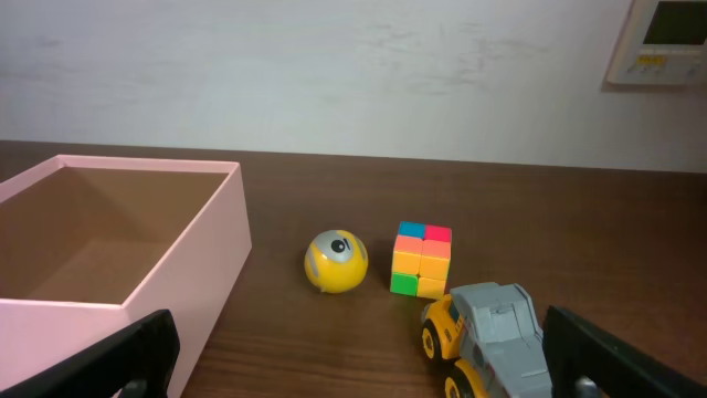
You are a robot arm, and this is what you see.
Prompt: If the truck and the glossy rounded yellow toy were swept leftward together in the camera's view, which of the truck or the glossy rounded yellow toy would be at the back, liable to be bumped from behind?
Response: The truck.

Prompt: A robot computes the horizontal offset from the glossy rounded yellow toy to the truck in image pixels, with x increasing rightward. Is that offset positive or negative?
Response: Positive.

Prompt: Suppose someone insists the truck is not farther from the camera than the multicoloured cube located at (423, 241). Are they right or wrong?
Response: Right.

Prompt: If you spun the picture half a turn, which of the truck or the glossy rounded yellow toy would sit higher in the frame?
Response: The truck.

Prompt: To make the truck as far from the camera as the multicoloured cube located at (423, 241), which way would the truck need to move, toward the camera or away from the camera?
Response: Away from the camera.

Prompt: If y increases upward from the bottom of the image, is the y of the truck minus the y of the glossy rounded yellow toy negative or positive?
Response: Negative.

